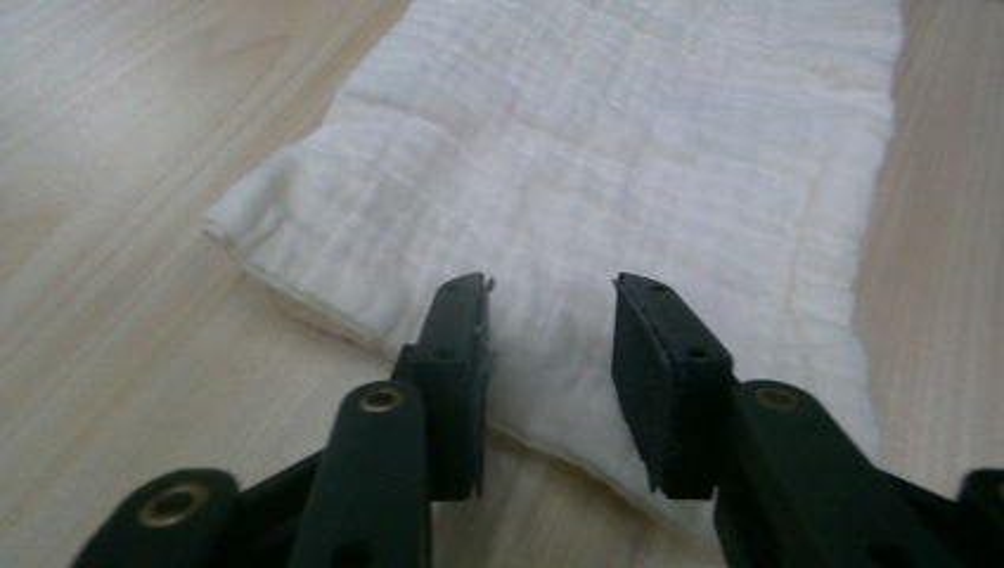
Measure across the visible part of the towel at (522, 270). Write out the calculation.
Physical size: about 15.5 cm
Edges: (249, 270), (856, 270)
Size in the image = 856 - 249 = 607 px
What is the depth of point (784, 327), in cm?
12.6
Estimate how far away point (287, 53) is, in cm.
15.8
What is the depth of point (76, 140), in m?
0.137
